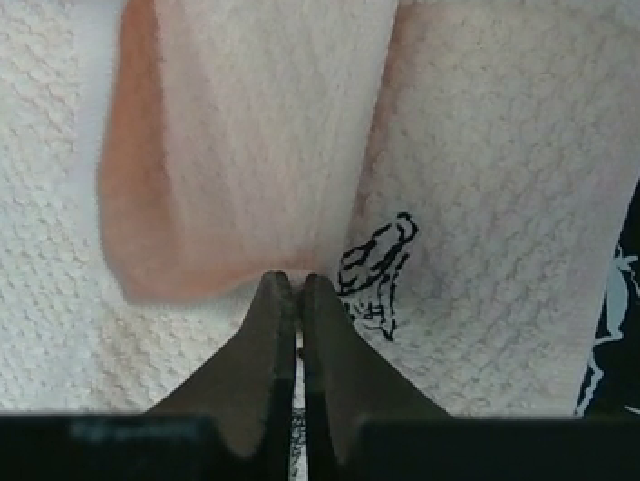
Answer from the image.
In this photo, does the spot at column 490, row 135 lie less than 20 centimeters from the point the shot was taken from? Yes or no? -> Yes.
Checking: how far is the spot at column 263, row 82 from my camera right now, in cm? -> 14.6 centimeters.
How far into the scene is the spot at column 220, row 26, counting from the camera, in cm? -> 14.6 centimeters.
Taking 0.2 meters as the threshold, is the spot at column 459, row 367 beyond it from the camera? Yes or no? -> No.
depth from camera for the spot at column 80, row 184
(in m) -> 0.166 meters.
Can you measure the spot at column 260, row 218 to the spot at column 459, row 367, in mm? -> 53 millimeters.
